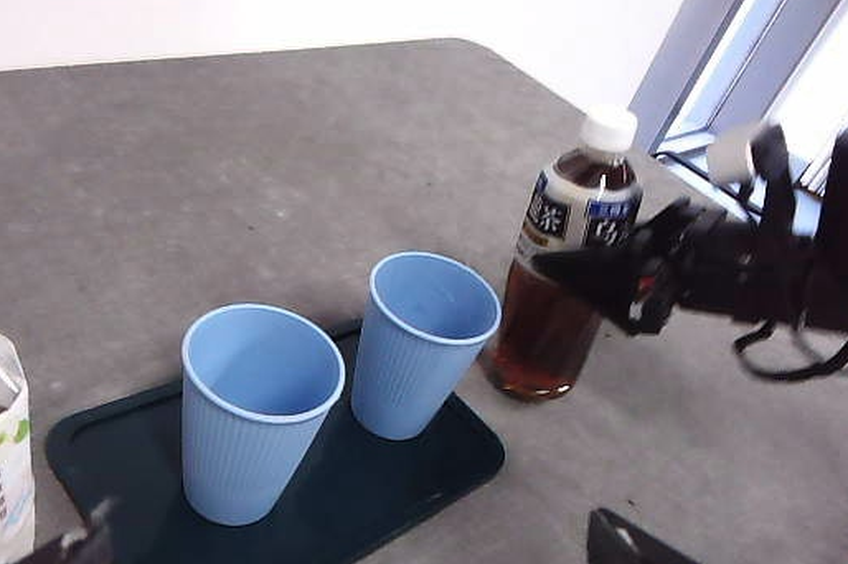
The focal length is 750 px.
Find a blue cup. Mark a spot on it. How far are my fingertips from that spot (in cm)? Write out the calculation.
Where the fingertips would meet: at (356, 535), depth ≈ 12.3 cm
Blue cup: at (431, 314), depth ≈ 49.9 cm
Ahead = object depth − fingertip depth = 49.9 − 12.3 = 37.6 cm
Right of the fingertips ≈ 5.3 cm
Down from the fingertips ≈ -5.7 cm
Distance = √(ahead² + right² + down²) = √(37.6² + 5.3² + (-5.7)²) = 38.4 cm
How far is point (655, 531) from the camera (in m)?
0.52
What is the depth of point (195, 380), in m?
0.35
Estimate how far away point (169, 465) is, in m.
0.45
